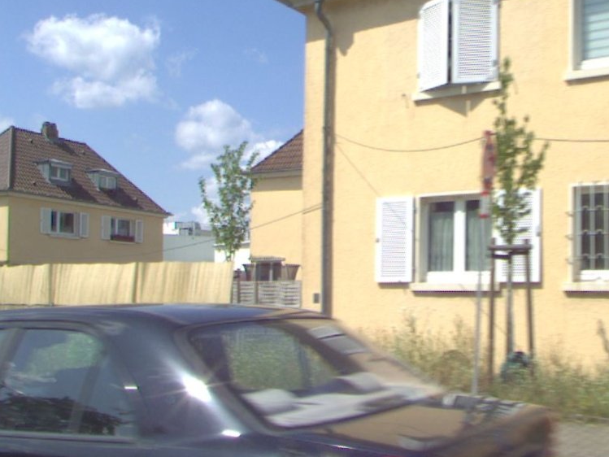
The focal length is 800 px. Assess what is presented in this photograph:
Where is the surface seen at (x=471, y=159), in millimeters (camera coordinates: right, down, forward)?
(2542, -999, 12045)

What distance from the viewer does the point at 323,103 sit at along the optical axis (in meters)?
13.9

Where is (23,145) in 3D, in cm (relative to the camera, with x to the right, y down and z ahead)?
(-1544, -436, 4578)

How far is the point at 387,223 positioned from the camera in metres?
12.8

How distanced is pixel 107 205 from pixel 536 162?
1515 inches

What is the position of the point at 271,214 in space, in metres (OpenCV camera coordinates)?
(-1.30, -0.53, 33.18)

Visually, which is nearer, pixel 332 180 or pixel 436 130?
pixel 436 130

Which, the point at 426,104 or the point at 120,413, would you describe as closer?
the point at 120,413

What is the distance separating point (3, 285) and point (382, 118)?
408 inches

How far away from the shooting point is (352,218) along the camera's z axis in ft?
43.6

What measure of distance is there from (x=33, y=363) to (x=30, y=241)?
41.4 meters

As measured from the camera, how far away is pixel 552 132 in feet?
37.2

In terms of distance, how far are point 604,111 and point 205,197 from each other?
12326 mm

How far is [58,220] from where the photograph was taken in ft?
146

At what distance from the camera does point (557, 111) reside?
11280 millimetres

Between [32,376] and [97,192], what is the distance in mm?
45430

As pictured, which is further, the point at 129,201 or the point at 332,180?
the point at 129,201

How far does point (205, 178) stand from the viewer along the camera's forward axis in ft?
69.4

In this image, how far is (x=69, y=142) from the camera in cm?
4968

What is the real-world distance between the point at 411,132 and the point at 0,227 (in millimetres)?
34053

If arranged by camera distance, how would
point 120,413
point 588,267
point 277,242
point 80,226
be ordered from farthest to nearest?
point 80,226 → point 277,242 → point 588,267 → point 120,413

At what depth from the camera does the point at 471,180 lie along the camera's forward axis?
39.5 ft

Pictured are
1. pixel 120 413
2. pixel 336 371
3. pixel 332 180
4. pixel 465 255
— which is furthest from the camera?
pixel 332 180
